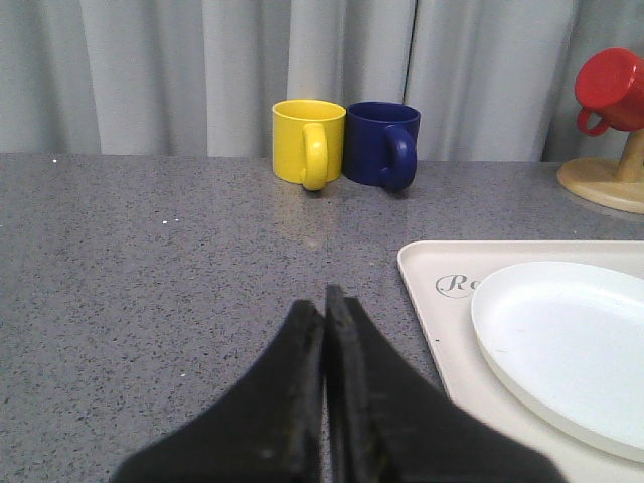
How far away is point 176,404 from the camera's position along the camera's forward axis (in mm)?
297

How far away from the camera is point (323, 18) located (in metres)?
0.590

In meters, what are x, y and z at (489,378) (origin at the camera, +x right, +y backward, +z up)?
(0.109, -0.324, -0.104)

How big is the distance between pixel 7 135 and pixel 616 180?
0.771 meters

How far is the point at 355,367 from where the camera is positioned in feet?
0.281

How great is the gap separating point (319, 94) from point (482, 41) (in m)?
0.214

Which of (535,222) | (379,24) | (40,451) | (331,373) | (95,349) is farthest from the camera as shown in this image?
(379,24)

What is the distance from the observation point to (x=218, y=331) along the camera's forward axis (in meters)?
0.354

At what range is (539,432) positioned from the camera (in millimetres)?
289

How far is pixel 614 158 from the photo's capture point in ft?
2.261

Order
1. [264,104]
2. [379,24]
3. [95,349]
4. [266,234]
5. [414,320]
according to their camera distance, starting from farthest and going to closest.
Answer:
1. [264,104]
2. [379,24]
3. [266,234]
4. [414,320]
5. [95,349]

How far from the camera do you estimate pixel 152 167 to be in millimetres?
621

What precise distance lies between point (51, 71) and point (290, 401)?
69.5 centimetres

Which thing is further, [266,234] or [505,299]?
[266,234]

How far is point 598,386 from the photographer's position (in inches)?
12.60

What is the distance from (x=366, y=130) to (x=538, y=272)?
24.7cm

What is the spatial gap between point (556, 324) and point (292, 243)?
0.767 ft

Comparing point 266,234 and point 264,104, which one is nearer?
point 266,234

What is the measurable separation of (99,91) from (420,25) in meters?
0.401

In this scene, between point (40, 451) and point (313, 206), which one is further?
point (313, 206)

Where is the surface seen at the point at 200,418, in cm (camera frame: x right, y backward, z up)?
(-1.7, -6.9, -2.8)

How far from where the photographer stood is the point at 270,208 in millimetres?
534

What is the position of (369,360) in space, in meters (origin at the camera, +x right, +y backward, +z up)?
(0.008, -0.087, -0.025)
